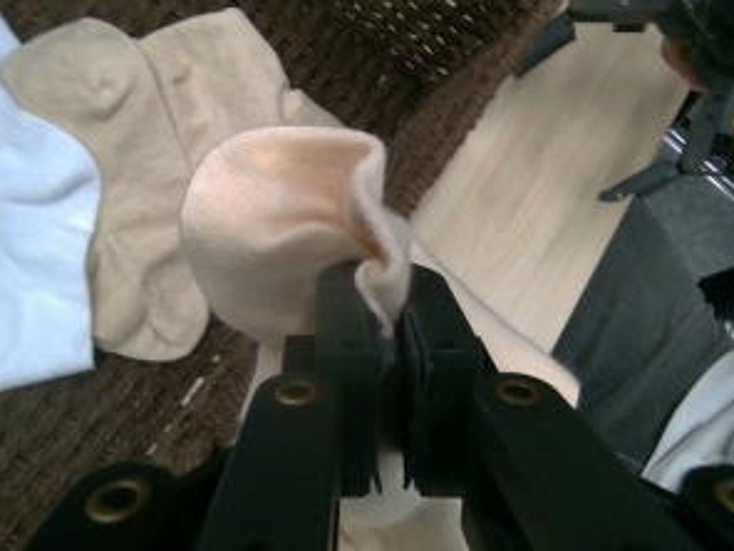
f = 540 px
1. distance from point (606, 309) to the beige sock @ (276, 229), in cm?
About 40.6 centimetres, straight-line.
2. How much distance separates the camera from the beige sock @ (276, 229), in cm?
The beige sock @ (276, 229) sits about 10.9 centimetres away.
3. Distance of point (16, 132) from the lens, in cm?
The depth is 22.9 centimetres.
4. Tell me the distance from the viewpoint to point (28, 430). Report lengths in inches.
It's about 9.3 inches away.
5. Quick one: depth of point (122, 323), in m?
0.247 metres from the camera.
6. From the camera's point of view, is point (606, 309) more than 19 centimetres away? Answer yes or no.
yes
